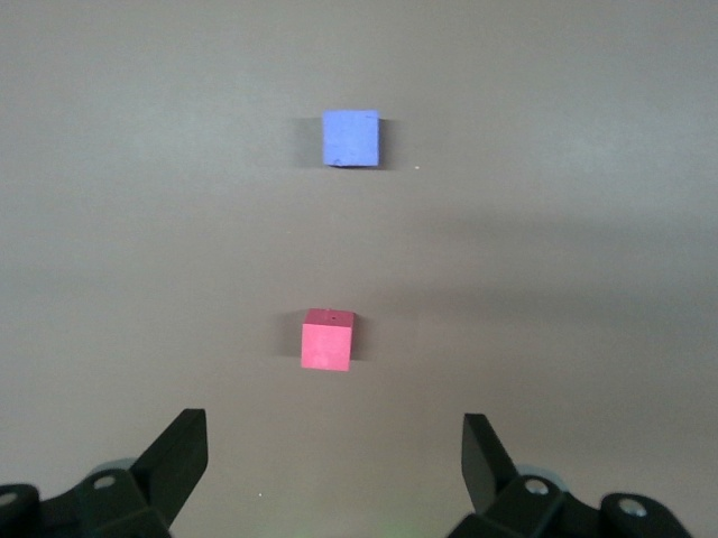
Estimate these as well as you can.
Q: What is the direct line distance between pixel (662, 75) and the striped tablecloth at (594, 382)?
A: not in the image
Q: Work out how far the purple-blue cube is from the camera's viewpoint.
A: ~19.1 inches
